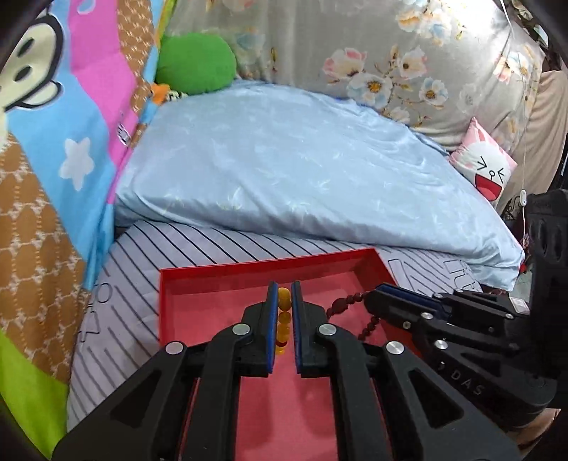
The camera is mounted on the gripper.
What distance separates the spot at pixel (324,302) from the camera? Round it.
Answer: 24 centimeters
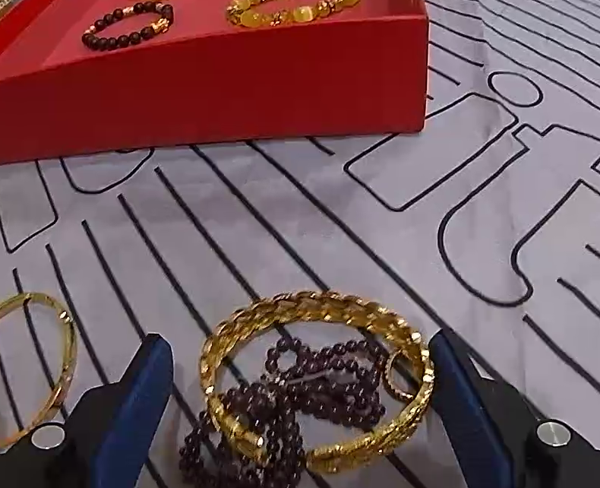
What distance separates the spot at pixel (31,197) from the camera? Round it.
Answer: 19 centimeters
